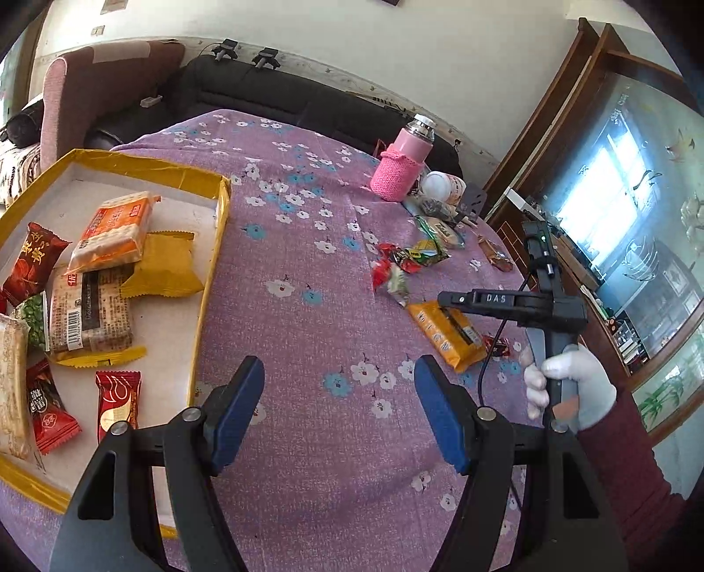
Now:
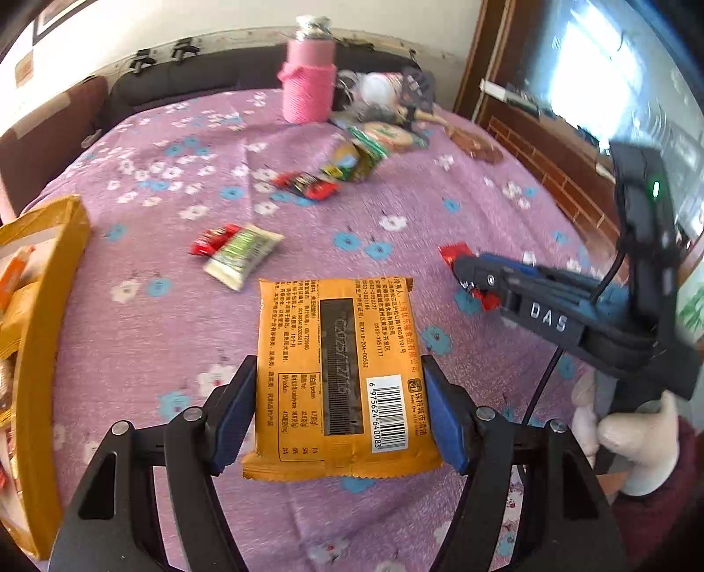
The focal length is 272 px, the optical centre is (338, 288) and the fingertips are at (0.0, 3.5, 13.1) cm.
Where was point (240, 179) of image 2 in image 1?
[355, 234]
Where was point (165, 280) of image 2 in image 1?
[316, 293]
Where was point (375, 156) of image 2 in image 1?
[444, 254]
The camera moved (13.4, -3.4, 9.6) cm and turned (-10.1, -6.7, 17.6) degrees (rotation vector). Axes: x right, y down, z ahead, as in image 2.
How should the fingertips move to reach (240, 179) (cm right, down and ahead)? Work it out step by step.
In image 1: (355, 234)
Lens distortion: too large to triangulate
Depth ≈ 25.6 cm
Right of the camera ≈ -10.3 cm
Down from the camera ≈ -11.5 cm
From the fingertips = (right, down, depth) - fingertips = (-10.3, -11.5, 25.6) - (0.0, 3.5, 13.1) = (-10.3, -15.0, 12.5) cm
Would the fingertips close on that exact spot? no
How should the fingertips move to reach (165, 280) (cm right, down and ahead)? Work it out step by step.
In image 1: (316, 293)
Lens distortion: too large to triangulate
Depth ≈ 17.3 cm
Right of the camera ≈ -12.9 cm
Down from the camera ≈ -0.6 cm
From the fingertips = (right, down, depth) - fingertips = (-12.9, -0.6, 17.3) - (0.0, 3.5, 13.1) = (-12.9, -4.1, 4.2) cm
Would the fingertips close on that exact spot? no
